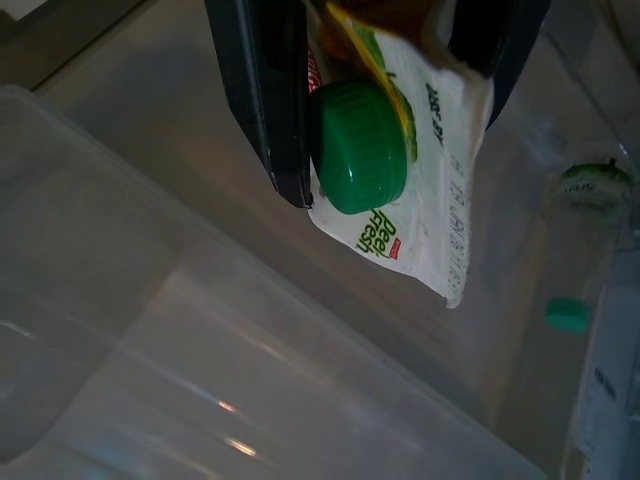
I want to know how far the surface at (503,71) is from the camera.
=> It's 7.0 cm away.
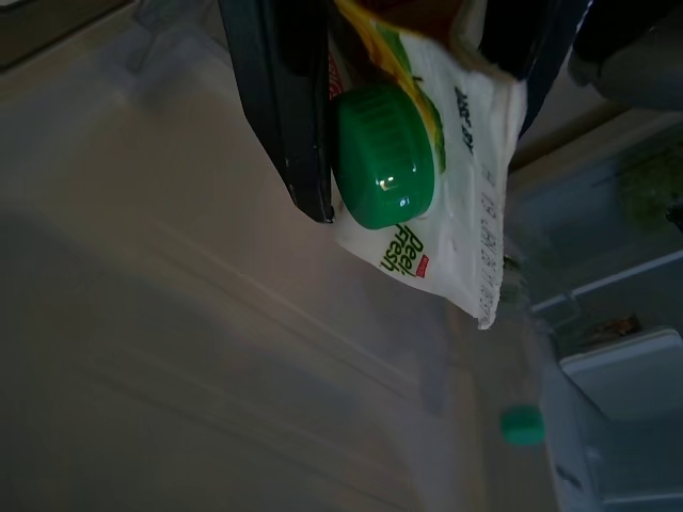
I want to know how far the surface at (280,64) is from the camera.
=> It's 6.3 cm away.
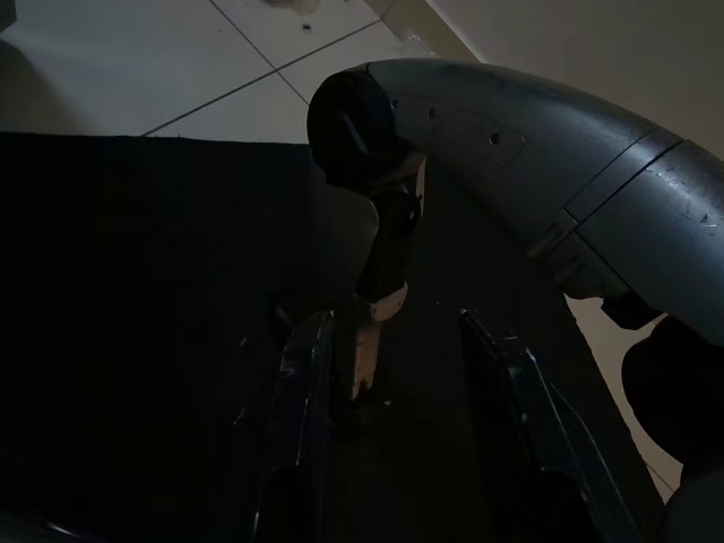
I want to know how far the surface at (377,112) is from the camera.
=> It's 30.5 cm away.
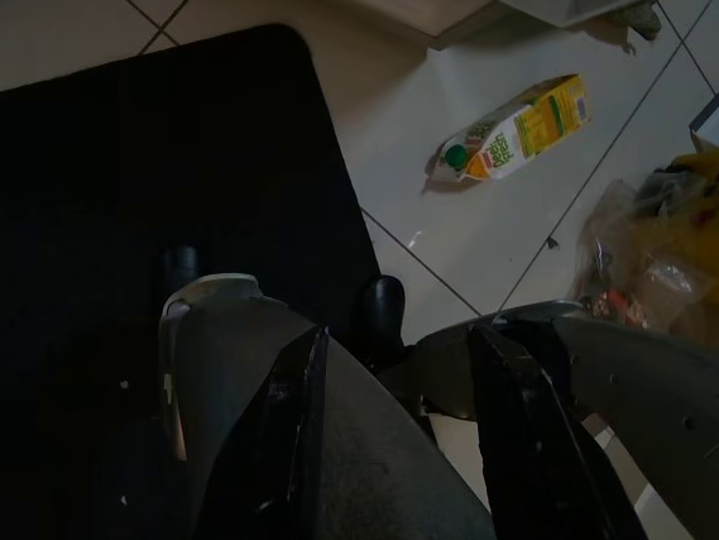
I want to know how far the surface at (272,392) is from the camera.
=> It's 8.5 cm away.
